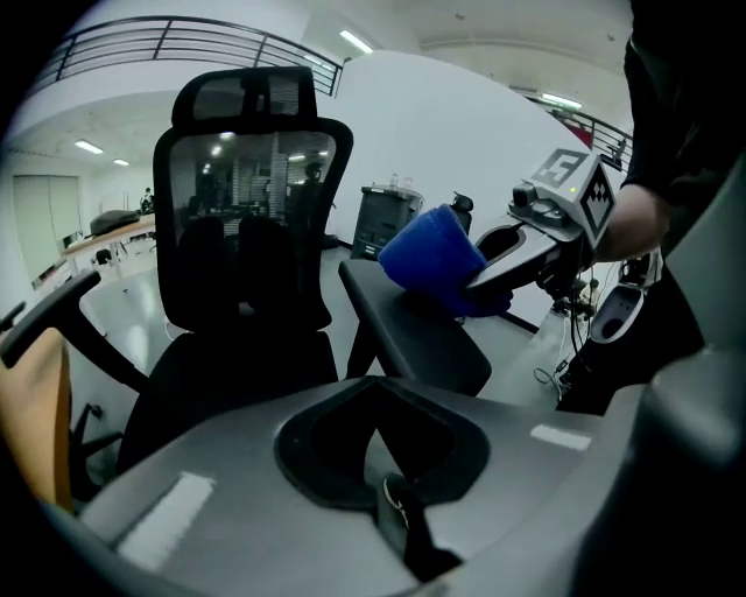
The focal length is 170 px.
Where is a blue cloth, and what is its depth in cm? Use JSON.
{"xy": [434, 262], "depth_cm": 14.4}
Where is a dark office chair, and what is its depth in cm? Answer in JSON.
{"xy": [252, 232], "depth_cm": 34.1}
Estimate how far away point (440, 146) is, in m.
1.668
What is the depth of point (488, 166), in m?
1.455
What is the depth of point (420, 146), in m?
1.797
